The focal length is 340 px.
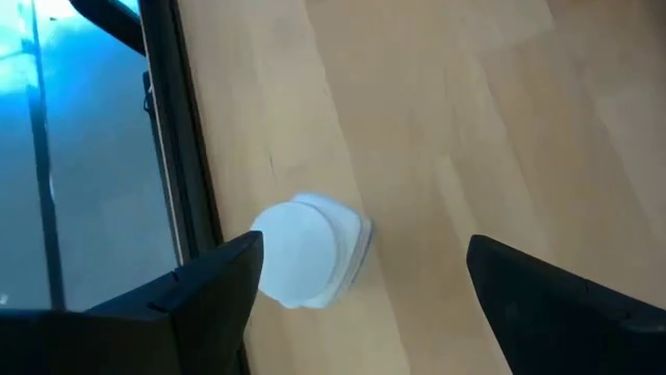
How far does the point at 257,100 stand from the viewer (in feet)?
0.764

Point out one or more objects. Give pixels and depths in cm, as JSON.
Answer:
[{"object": "small white bottle", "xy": [309, 253], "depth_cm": 13.0}]

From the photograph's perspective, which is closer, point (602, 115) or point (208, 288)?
point (208, 288)

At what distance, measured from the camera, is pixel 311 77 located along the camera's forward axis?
22.5cm

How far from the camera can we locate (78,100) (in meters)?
1.386

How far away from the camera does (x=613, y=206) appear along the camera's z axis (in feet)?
0.573

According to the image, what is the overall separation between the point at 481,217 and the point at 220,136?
0.583ft

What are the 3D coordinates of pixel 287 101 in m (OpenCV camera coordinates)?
(-0.033, -0.060, 0.227)

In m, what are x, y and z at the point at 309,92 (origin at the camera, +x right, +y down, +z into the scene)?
(-0.018, -0.066, 0.224)

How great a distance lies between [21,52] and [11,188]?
24.33 inches

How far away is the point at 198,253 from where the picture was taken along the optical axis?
0.213 metres

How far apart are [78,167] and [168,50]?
1428mm

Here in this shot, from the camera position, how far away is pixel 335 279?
0.440 ft

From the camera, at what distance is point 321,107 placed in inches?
8.70

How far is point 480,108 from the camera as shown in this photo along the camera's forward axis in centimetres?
19.7

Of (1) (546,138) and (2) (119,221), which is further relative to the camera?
(2) (119,221)

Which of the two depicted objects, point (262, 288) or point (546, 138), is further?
point (546, 138)

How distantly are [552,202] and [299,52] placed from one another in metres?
0.181
